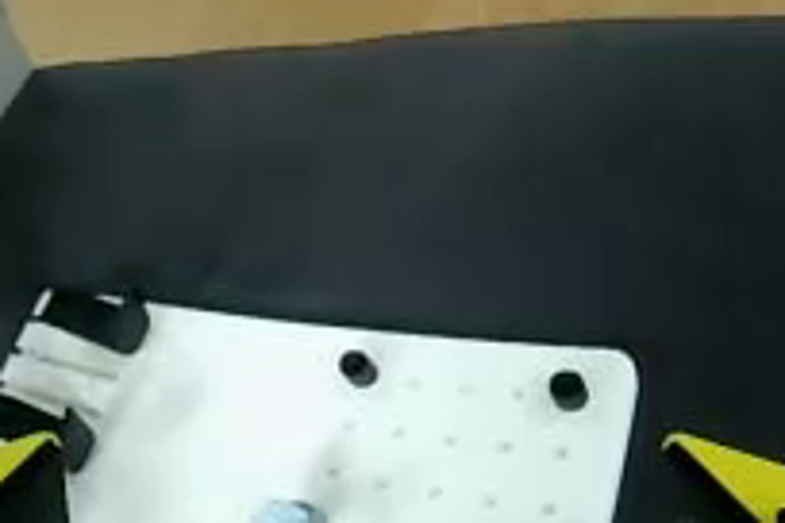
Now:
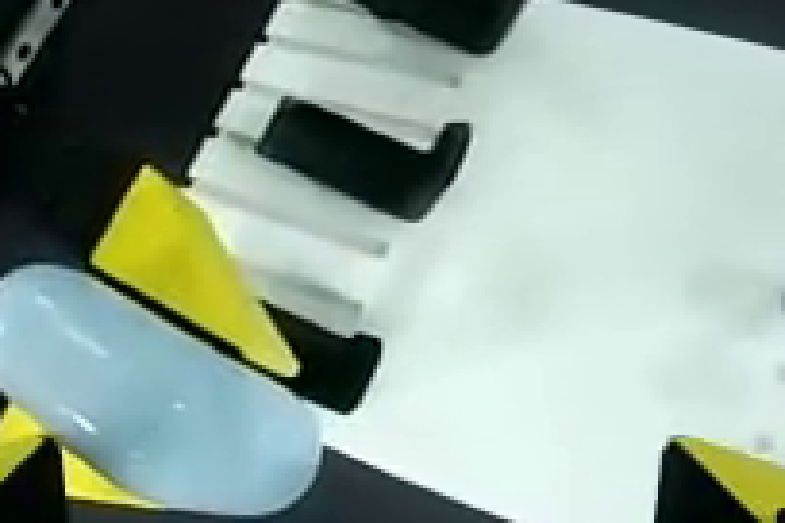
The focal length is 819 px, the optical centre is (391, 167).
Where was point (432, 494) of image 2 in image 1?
out of view
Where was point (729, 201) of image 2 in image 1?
[273, 450]
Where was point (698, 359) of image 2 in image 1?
out of view
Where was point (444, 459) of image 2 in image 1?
out of view
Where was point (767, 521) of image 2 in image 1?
on the gripper
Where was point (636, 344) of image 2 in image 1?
out of view
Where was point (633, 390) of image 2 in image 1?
out of view
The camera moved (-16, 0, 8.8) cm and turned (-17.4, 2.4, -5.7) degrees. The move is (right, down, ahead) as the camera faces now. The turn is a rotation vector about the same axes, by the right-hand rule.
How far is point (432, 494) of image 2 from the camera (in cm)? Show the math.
Match in image 1: out of view, so can't triangulate
Depth ≈ 21.4 cm
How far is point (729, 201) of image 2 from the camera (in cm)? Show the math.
Match in image 1: (273, 450)
Lens distortion: too large to triangulate
Depth ≈ 22.1 cm
